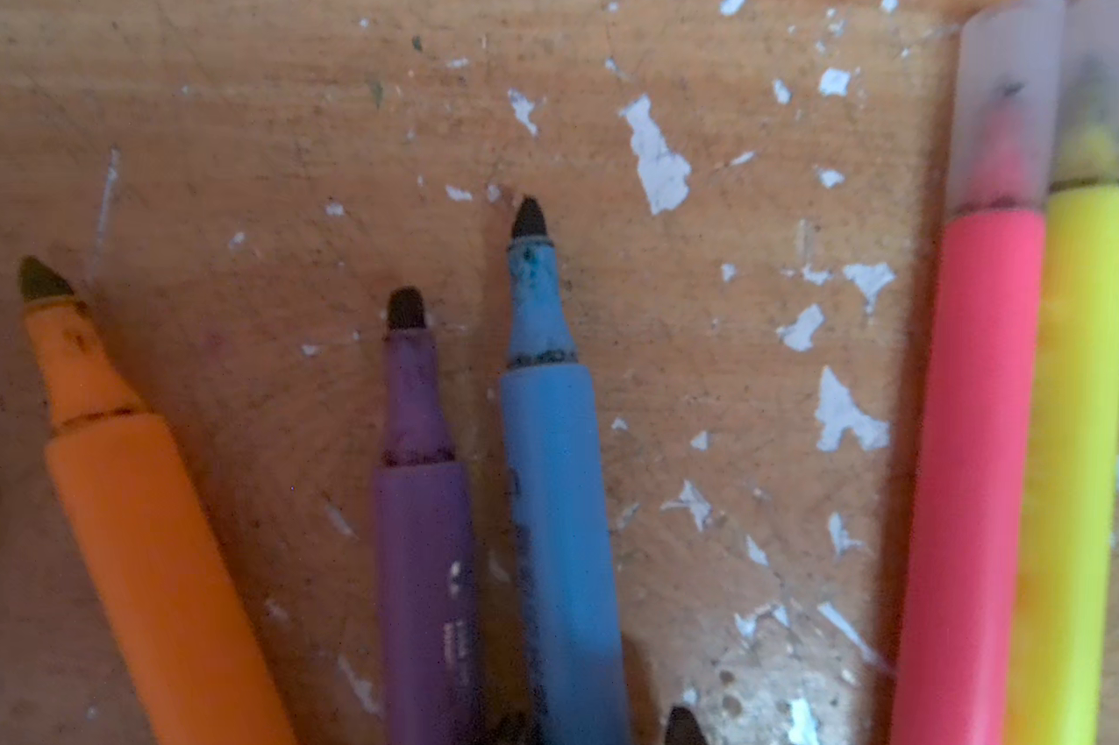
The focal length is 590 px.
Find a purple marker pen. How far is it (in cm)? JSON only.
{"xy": [427, 578], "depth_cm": 8.8}
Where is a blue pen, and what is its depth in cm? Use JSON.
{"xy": [567, 585], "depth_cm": 8.7}
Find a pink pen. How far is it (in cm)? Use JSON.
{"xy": [959, 589], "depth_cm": 9.7}
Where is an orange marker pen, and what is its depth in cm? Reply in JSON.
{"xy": [205, 687], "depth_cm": 8.5}
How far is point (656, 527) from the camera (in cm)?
10.4
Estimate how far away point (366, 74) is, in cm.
10.2
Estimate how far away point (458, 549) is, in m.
0.09
